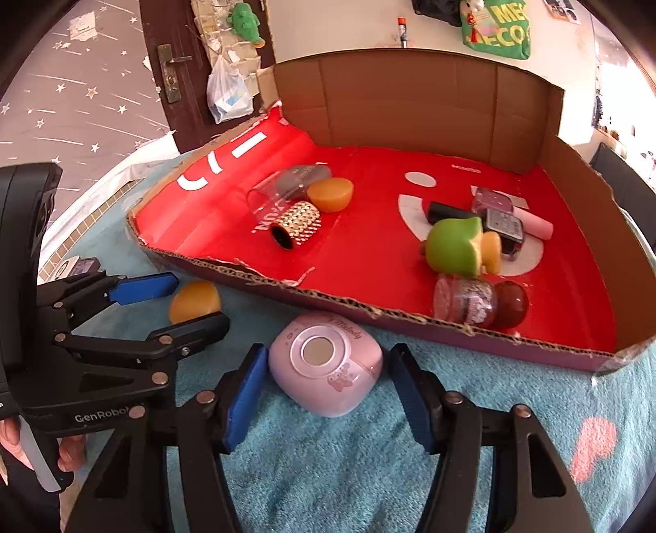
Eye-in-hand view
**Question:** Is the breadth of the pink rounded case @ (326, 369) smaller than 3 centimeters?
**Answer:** no

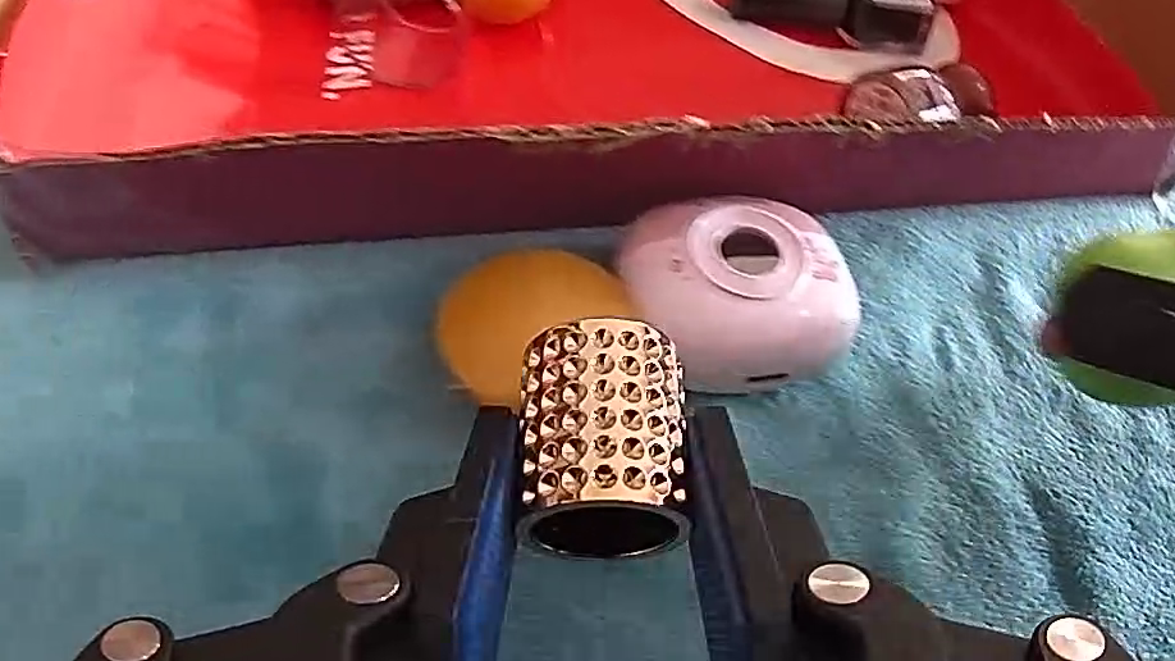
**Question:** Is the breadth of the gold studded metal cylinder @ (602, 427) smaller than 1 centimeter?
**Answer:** no

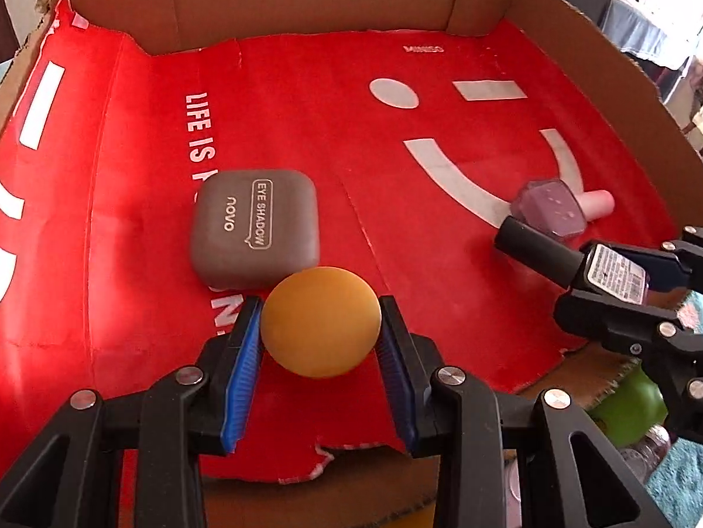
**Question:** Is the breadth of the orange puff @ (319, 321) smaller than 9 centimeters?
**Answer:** yes

